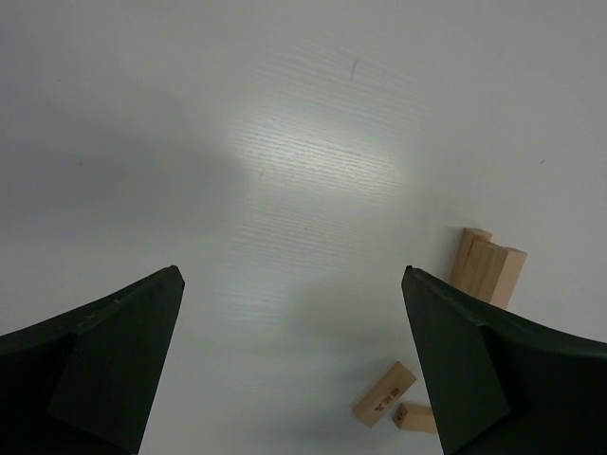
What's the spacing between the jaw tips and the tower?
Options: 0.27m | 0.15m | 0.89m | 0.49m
0.27m

